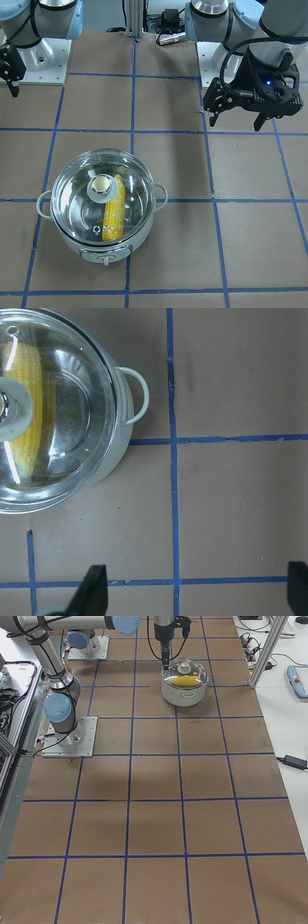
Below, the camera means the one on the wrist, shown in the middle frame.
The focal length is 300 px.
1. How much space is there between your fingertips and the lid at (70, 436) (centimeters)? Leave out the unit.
33.7
